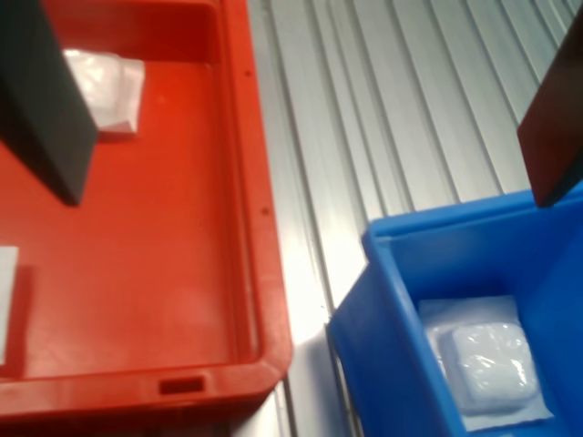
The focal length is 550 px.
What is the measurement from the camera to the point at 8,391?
254mm

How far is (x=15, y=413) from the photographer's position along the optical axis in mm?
251

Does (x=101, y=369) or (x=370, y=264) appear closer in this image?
(x=370, y=264)

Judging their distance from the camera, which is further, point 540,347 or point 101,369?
point 540,347

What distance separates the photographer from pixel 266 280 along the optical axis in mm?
298

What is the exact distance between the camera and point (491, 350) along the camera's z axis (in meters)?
0.35

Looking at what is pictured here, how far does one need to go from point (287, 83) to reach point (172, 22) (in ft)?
0.34

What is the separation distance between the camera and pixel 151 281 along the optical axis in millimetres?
368

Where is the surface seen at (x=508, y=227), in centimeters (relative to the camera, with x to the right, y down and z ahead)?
(12.0, 0.8, 30.9)

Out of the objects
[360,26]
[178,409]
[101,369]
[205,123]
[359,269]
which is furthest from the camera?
[360,26]

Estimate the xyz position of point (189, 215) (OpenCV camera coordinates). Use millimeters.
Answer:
(-73, 2, 395)

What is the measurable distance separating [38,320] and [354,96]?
0.981 feet

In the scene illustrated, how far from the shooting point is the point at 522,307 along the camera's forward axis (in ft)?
1.30

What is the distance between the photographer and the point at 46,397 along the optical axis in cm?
25.6

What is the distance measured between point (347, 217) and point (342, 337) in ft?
0.33

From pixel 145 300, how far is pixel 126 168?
0.10 metres

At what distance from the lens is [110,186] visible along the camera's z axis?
1.294 feet

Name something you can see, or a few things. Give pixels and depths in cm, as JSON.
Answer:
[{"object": "blue box", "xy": [401, 300], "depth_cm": 26.0}, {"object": "red box", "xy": [181, 274], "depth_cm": 37.3}, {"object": "bandage", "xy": [487, 364], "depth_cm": 34.9}]
